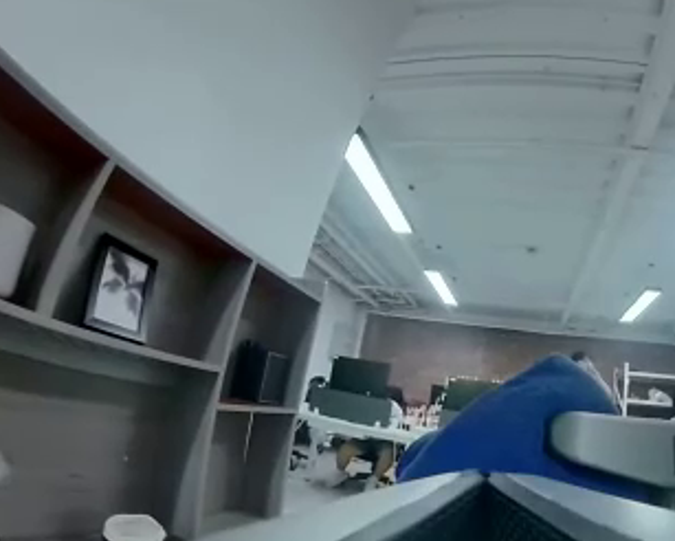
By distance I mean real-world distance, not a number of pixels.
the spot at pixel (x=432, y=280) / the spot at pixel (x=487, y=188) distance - 1.92 m
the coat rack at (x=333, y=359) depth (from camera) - not in view
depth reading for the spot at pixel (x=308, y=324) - 0.88 m
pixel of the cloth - (x=493, y=410)
